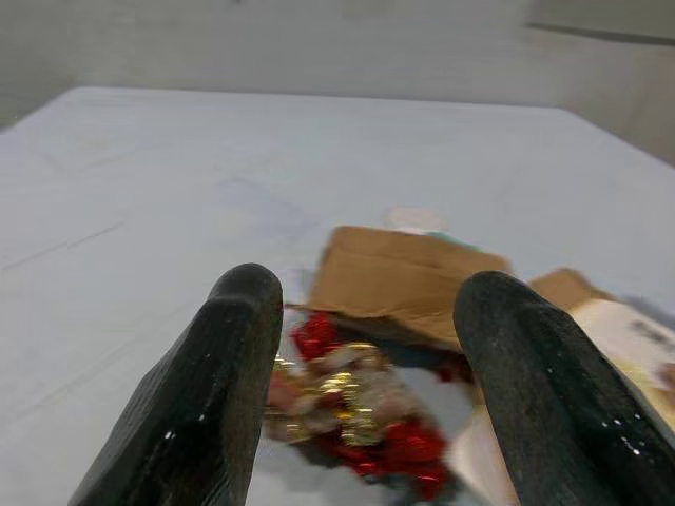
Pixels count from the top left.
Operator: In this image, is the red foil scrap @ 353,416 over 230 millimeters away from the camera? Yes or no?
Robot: no
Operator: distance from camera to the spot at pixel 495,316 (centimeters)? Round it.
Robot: 8
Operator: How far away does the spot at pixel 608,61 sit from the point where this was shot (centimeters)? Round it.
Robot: 84
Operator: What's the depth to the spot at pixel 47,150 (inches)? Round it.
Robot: 17
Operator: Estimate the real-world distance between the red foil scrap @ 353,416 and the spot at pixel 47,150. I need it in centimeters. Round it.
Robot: 43
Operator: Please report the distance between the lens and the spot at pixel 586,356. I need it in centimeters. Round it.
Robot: 7
